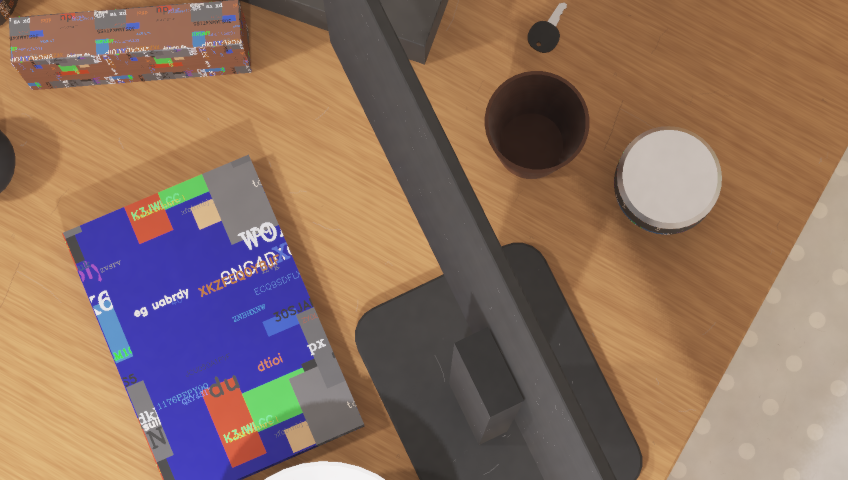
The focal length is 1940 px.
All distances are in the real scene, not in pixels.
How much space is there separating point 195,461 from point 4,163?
0.28 m

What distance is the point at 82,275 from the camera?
1.57 m

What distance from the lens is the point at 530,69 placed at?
162.0 centimetres

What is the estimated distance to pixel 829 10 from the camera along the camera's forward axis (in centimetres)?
162.9

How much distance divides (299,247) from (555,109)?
0.24 meters

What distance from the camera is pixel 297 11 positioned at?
1.60 m

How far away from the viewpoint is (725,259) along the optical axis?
5.224ft

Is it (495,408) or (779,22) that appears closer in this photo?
(495,408)

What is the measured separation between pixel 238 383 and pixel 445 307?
17.8 centimetres

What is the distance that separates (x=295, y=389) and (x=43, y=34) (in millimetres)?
345

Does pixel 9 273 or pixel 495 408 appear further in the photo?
pixel 9 273

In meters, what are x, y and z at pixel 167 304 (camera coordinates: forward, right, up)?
(1.565, -0.207, -0.052)

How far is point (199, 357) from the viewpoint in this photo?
1.56m

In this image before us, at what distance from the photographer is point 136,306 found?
1.56 meters

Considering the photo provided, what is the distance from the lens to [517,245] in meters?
1.58

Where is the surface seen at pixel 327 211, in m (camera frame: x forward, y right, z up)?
(1.599, -0.079, 0.023)

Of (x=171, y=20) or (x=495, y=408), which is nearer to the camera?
(x=495, y=408)
